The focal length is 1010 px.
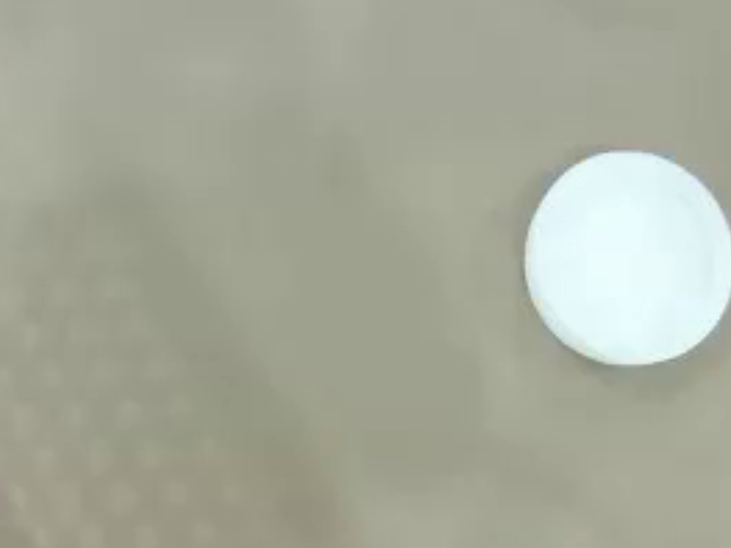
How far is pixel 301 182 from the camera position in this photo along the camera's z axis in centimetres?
26.0

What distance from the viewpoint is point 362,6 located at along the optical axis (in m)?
0.268

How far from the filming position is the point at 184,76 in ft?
0.862

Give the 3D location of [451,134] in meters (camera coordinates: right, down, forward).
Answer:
(0.023, -0.036, 0.263)

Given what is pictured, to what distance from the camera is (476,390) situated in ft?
0.829

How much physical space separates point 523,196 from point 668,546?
3.87 inches

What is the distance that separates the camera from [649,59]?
0.883ft

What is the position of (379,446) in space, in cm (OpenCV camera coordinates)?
(0.4, 4.3, 25.0)

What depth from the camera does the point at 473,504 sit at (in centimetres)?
24.8

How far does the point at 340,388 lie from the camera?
0.251 m

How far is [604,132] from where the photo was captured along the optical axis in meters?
0.265

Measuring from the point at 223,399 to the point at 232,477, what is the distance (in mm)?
20

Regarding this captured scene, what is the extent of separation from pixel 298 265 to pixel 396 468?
57 millimetres

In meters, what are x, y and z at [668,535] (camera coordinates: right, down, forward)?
(0.080, 0.066, 0.249)

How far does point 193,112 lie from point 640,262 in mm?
122

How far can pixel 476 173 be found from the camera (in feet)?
0.859

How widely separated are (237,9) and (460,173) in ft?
0.245

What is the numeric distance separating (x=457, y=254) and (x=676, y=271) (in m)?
0.057
